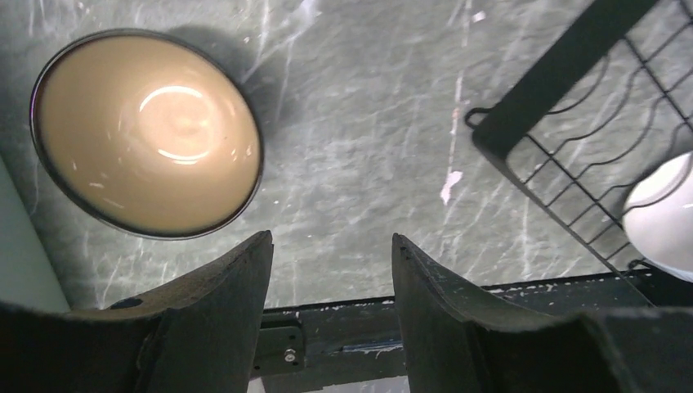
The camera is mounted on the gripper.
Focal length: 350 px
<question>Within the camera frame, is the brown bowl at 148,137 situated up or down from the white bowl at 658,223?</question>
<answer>up</answer>
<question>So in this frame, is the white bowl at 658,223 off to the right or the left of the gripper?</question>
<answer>right</answer>
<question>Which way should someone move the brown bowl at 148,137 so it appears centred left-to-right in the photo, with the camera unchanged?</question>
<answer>right</answer>
